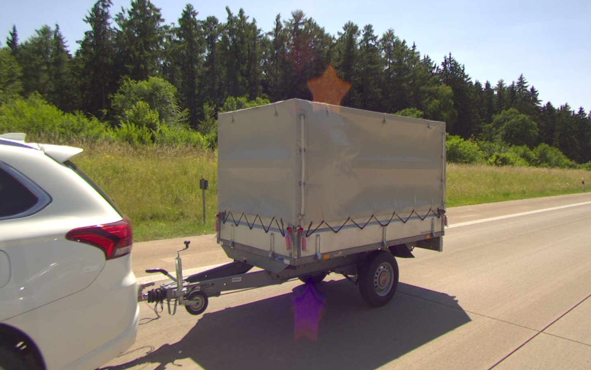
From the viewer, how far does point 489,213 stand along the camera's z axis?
1377 cm

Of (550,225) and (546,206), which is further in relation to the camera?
(546,206)

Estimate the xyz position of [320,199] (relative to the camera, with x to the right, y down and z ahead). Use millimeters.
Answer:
(254, 138, 4041)

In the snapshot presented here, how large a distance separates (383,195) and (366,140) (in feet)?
2.16

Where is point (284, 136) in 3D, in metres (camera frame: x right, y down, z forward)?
(-0.13, -0.54, 4.54)

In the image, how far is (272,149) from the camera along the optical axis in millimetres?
4681

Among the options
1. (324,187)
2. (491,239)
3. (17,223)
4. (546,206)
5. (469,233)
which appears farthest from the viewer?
(546,206)

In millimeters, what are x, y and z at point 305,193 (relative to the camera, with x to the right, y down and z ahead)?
(109, 83, 4252)

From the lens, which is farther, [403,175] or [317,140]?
[403,175]

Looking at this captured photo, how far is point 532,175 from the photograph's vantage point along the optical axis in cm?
3441

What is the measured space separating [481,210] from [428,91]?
69537 mm

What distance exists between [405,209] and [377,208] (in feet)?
1.56

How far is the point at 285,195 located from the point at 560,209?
14.7m

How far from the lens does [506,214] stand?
530 inches

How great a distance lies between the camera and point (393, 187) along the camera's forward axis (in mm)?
4489

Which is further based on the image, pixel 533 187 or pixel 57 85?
pixel 57 85

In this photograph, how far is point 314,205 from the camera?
162 inches

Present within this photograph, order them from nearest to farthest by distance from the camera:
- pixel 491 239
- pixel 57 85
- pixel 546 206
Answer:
pixel 491 239, pixel 546 206, pixel 57 85

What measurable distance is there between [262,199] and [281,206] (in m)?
0.38

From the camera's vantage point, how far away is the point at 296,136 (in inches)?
172

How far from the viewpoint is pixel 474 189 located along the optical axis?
23.4 meters

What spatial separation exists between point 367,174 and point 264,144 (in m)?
1.36

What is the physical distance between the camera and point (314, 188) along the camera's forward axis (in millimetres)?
4157
